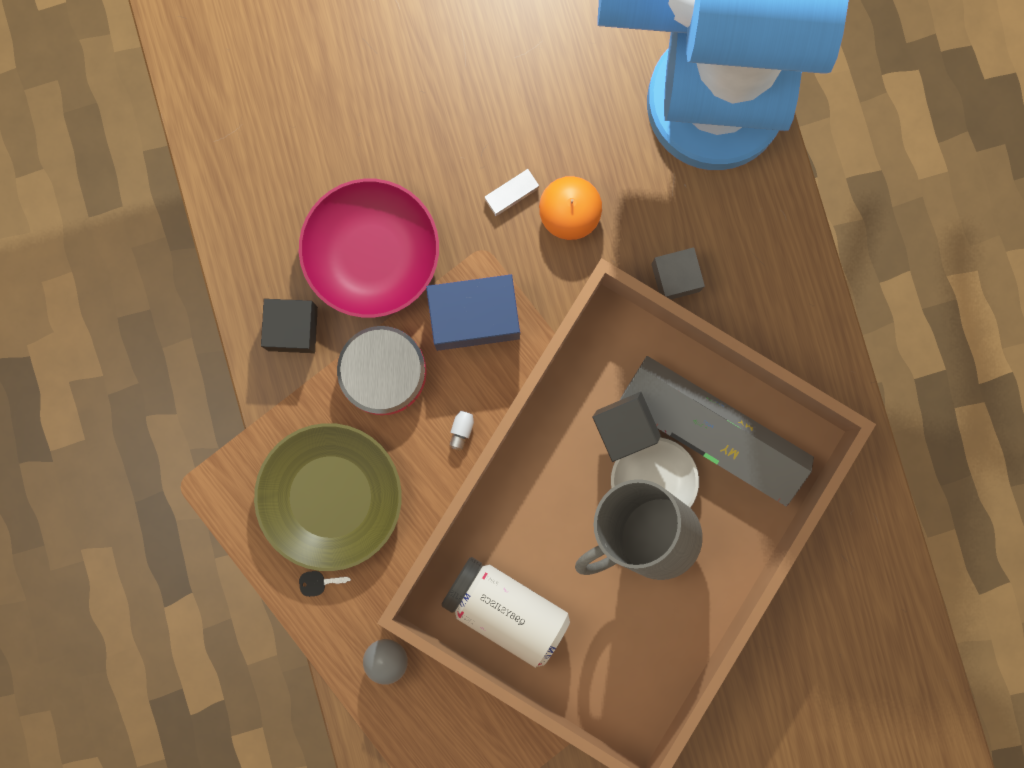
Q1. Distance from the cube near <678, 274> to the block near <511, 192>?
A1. roughly 0.18 m

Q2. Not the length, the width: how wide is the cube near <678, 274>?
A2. roughly 0.04 m

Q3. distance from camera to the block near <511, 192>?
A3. roughly 1.53 m

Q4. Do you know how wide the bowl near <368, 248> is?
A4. roughly 0.14 m

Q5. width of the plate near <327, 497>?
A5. roughly 0.14 m

